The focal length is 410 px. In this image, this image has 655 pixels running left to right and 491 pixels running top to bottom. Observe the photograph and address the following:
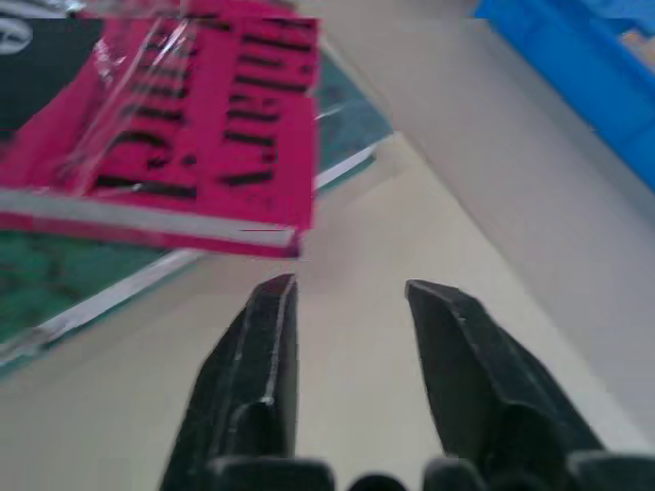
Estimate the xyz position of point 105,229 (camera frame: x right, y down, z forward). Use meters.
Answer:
(-0.088, -0.007, 0.162)

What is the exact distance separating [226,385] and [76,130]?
0.138 metres

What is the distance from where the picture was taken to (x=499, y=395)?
0.060m

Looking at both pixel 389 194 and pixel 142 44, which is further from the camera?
pixel 389 194

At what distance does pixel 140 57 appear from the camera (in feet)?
0.583

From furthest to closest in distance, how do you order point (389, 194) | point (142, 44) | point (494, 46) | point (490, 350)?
point (494, 46), point (389, 194), point (142, 44), point (490, 350)

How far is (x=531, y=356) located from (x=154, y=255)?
14.9 cm

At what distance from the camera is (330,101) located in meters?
0.241

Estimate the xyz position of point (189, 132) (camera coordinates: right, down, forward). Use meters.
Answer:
(-0.055, -0.047, 0.166)

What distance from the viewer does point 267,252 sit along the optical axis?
0.181 meters

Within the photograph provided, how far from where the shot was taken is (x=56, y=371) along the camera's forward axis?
0.533 feet

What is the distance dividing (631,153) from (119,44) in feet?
1.235

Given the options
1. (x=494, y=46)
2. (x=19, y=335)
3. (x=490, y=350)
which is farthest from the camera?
(x=494, y=46)

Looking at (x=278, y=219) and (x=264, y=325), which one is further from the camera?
(x=278, y=219)

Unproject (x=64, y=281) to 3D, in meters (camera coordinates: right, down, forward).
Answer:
(-0.100, 0.014, 0.155)

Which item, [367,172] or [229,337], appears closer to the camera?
[229,337]

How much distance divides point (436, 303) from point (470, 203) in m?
0.216

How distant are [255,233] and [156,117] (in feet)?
0.207

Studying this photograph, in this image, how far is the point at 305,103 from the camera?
19.1cm

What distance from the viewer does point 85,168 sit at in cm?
14.6

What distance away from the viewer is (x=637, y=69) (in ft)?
0.952

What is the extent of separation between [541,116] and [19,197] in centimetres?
37.2

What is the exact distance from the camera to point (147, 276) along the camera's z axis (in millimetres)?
171
